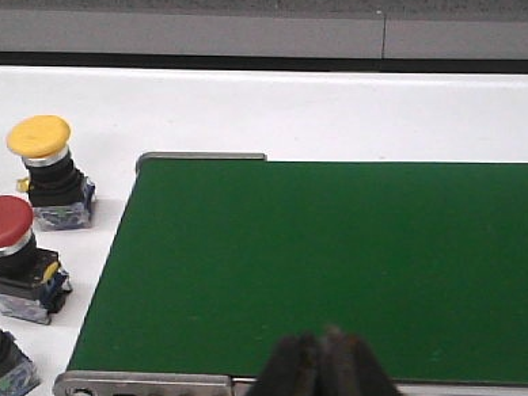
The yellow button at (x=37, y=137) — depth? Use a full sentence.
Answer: The yellow button at (x=37, y=137) sits 0.412 metres from the camera.
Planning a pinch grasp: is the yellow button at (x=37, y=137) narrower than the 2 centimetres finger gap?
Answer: no
